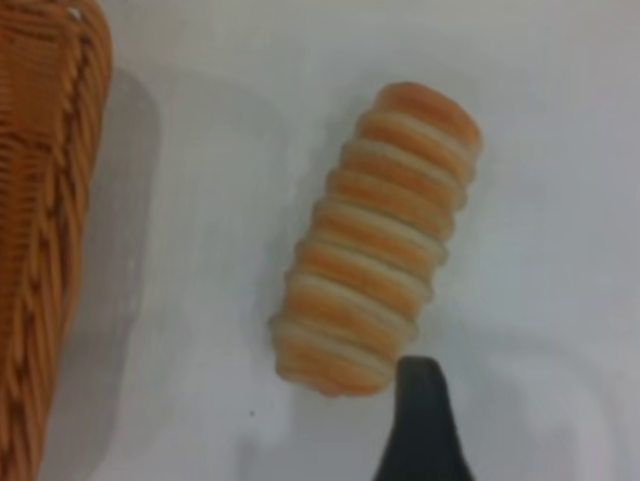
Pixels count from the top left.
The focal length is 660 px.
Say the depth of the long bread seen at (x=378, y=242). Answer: The depth is 27.9 cm.
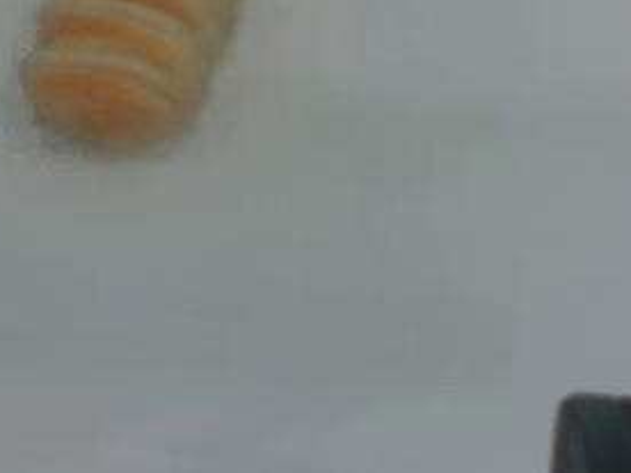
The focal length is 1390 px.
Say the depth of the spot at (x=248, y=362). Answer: The depth is 45.5 cm.
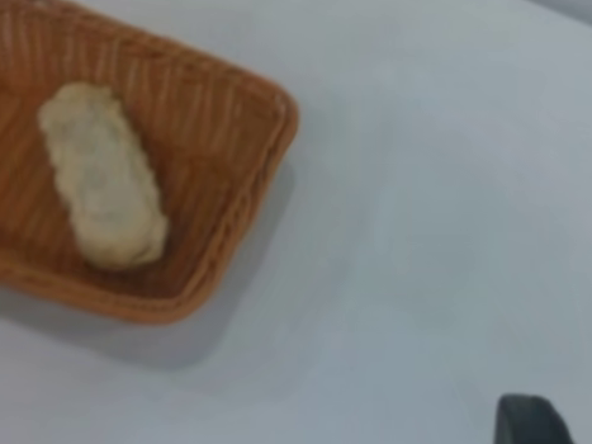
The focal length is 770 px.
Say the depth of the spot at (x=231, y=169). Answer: The depth is 58.5 cm.
